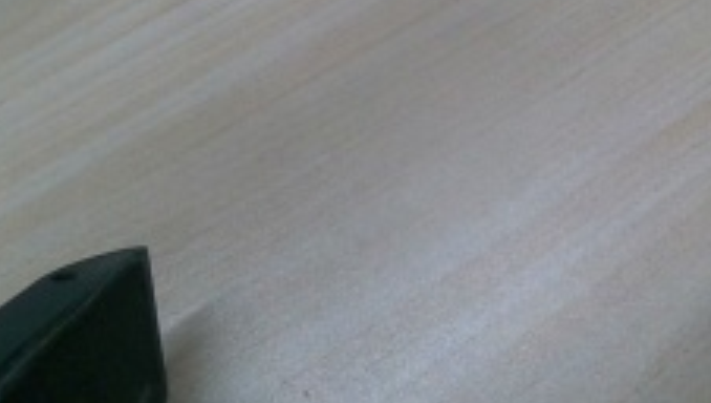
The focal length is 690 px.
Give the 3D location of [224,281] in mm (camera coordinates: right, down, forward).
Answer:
(-20, 13, 111)

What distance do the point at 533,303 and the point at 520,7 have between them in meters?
0.061

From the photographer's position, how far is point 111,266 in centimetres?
8.1

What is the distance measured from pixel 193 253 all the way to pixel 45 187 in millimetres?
30

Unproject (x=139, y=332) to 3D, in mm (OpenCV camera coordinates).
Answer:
(-25, 16, 84)

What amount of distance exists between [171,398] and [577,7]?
3.99 inches

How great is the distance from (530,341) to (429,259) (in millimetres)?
20

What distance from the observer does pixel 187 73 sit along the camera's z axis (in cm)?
13.2

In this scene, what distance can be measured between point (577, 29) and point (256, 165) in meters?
0.066

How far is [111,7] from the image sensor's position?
0.141 metres

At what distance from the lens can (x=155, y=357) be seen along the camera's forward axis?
0.090 metres

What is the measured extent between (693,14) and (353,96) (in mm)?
68

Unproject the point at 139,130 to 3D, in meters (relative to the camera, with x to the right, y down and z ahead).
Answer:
(-0.038, -0.012, 0.127)

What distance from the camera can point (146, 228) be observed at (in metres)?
0.117

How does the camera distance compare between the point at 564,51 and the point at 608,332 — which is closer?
the point at 608,332

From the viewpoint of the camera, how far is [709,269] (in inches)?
4.07

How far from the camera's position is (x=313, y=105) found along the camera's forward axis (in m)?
0.126

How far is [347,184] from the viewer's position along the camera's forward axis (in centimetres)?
11.7

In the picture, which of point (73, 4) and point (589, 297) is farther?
point (73, 4)

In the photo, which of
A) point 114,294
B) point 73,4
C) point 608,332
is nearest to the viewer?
point 114,294

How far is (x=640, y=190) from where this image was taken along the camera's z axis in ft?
0.365

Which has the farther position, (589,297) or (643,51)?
(643,51)

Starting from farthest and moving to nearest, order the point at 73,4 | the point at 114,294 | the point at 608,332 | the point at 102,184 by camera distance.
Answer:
the point at 73,4 → the point at 102,184 → the point at 608,332 → the point at 114,294
